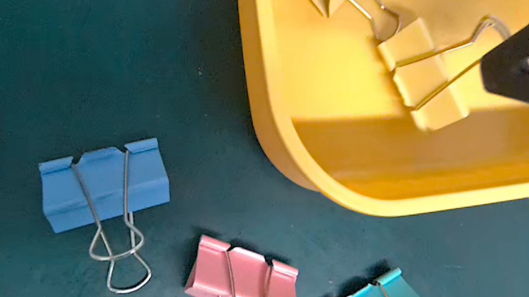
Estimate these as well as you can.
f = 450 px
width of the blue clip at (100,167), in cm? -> A grasp on the blue clip at (100,167) requires a jaw opening of about 3 centimetres.
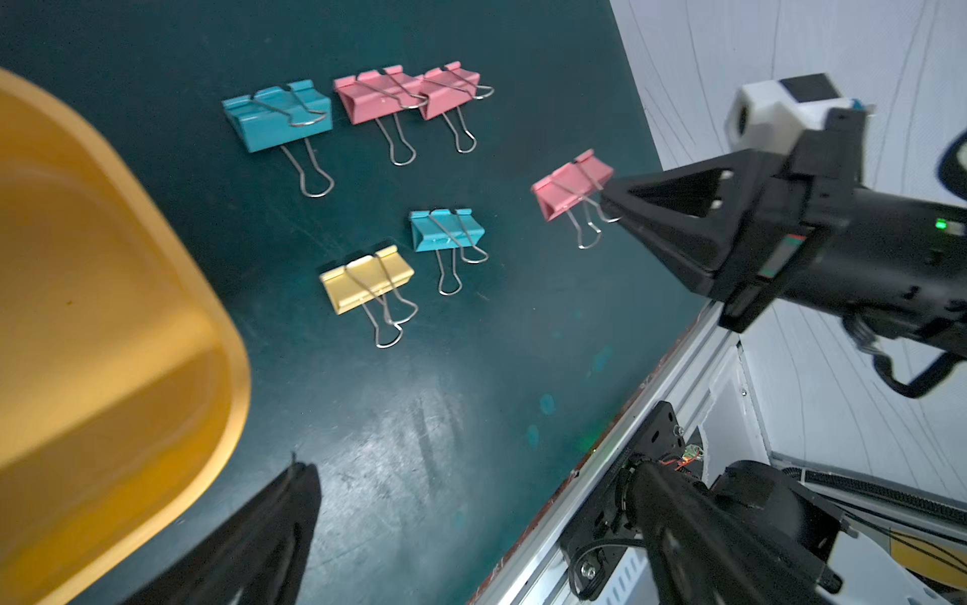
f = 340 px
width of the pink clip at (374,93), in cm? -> A grasp on the pink clip at (374,93) requires a jaw opening of about 3 centimetres.
